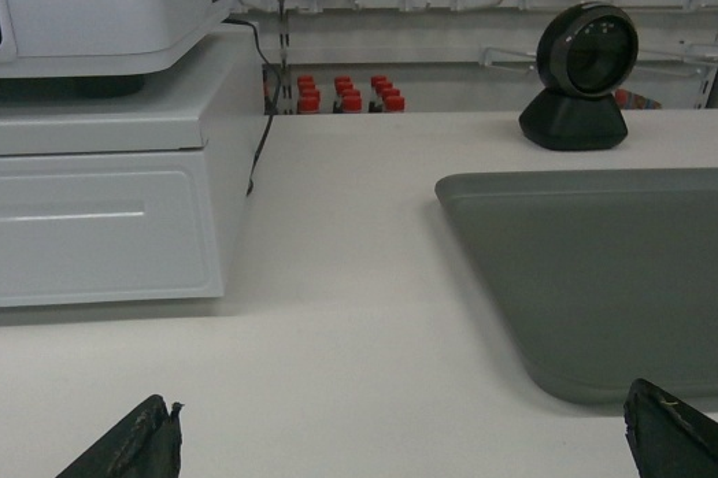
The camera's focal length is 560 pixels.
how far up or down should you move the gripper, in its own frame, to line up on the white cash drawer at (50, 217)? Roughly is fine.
4 centimeters down
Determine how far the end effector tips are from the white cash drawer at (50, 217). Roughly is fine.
23 centimeters
